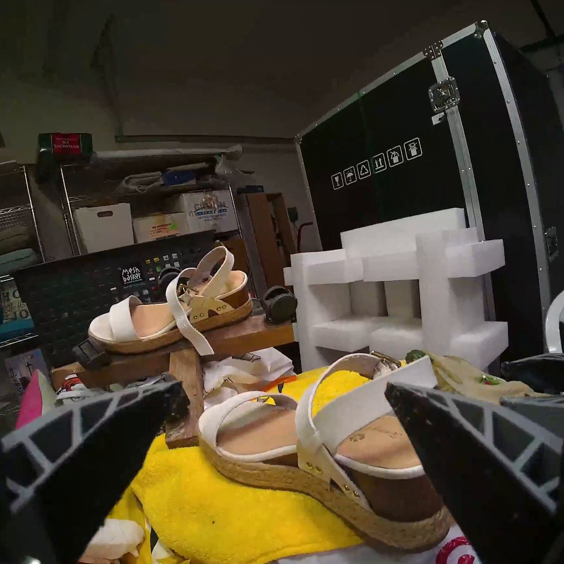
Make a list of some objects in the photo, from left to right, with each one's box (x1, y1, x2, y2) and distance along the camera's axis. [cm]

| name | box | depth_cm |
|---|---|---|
| white cardboard box | [74, 203, 134, 252] | 186.5 |
| white wedge sandal | [88, 246, 252, 355] | 42.6 |
| white cardboard box | [133, 212, 189, 243] | 216.1 |
| white cardboard box | [163, 190, 239, 233] | 237.9 |
| brown wooden board | [165, 348, 204, 448] | 42.6 |
| white wedge sandal | [199, 354, 452, 549] | 17.7 |
| white plastic bag | [204, 348, 293, 393] | 56.6 |
| brown wooden board | [246, 193, 284, 289] | 312.6 |
| brown wooden board | [268, 194, 297, 267] | 327.1 |

